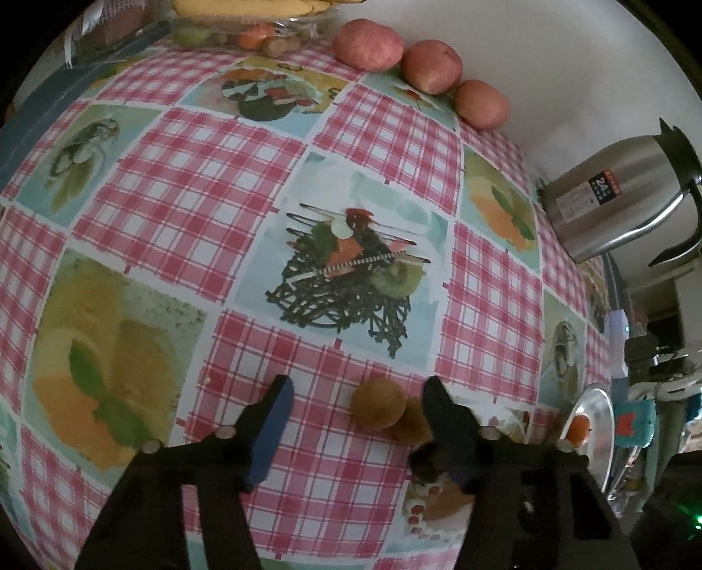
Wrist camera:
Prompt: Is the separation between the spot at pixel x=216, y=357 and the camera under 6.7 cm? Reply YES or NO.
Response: NO

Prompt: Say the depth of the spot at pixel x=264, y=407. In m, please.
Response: 0.088 m.

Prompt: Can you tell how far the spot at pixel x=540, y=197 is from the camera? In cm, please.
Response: I'd estimate 28.5 cm.

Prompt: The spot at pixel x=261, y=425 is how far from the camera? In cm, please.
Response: It's about 7.8 cm away.

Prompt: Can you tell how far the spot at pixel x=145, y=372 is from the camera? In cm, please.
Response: Around 9.8 cm.

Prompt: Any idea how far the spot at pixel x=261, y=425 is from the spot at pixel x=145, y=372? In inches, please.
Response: Best guess: 2.9 in.

